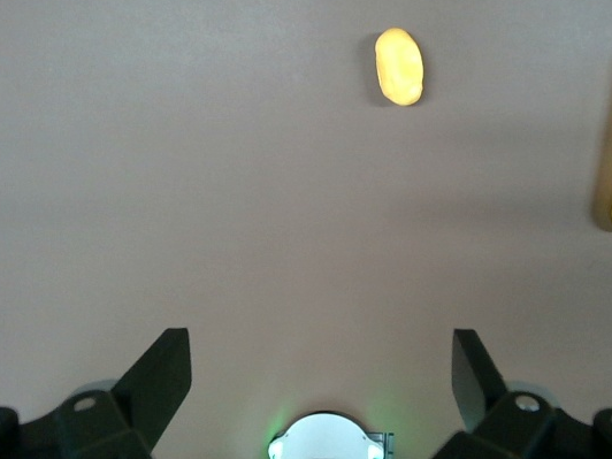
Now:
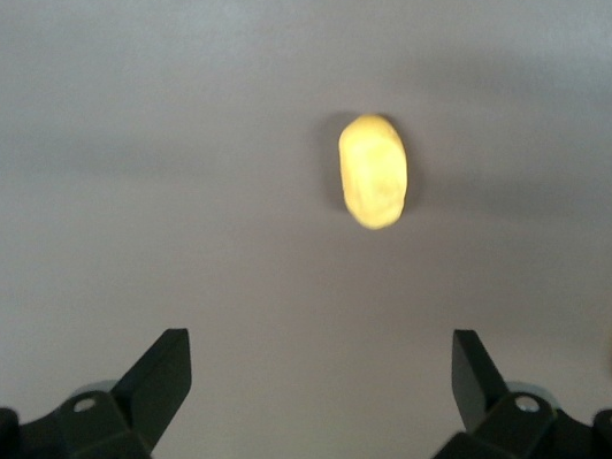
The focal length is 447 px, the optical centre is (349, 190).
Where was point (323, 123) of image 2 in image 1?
[362, 43]
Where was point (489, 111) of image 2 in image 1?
[474, 21]
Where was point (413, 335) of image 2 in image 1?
[439, 200]
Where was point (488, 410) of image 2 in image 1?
on the gripper
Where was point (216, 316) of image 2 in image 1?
[293, 200]
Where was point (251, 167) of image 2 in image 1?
[314, 80]
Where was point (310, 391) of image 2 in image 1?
[365, 257]
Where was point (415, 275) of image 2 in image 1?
[436, 151]
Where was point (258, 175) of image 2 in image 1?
[319, 85]
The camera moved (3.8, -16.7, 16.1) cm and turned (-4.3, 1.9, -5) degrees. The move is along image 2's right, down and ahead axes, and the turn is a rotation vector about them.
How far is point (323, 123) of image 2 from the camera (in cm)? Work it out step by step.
In image 1: (362, 43)
Lens distortion: small
Corrected for the turn = (362, 43) rotated by (4.3, -1.9, 5) degrees = (362, 6)
Disparity in y = 6 - 123 = -117 px
Pixels from centre = 6 - 190 = -184 px
Depth = (focal length * move down - pixels from centre * move ahead) / disparity = (447 * (-16.7) - (-184) * 16.1) / (-117) = (-7464.9 - (-2962.4)) / (-117) = -4502.5 / (-117) = 38.5 cm
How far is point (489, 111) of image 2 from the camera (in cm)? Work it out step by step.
In image 1: (474, 21)
Lens distortion: small
Corrected for the turn = (474, 21) rotated by (4.3, -1.9, 5) degrees = (478, -5)
Disparity in y = -5 - 111 = -116 px
Pixels from centre = -5 - 190 = -195 px
Depth = (focal length * move down - pixels from centre * move ahead) / disparity = (447 * (-16.7) - (-195) * 16.1) / (-116) = (-7464.9 - (-3139.5)) / (-116) = -4325.4 / (-116) = 37.3 cm
